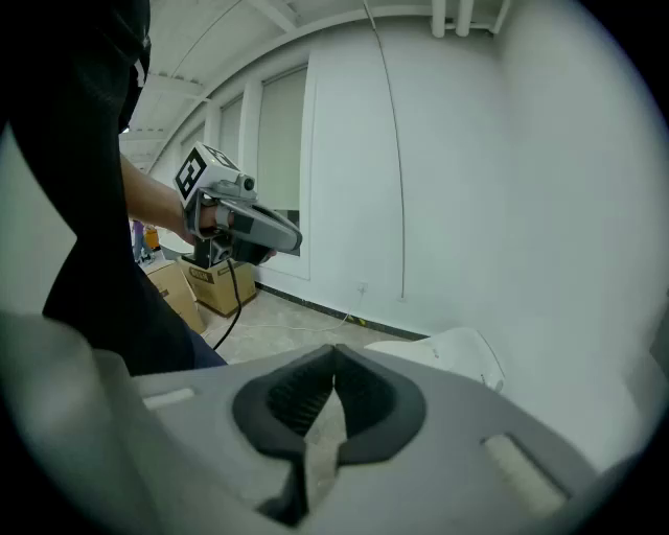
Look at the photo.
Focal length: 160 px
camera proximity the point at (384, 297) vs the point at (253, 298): The point at (384, 297)
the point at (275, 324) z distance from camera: 140 centimeters
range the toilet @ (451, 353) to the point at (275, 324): 139 centimeters
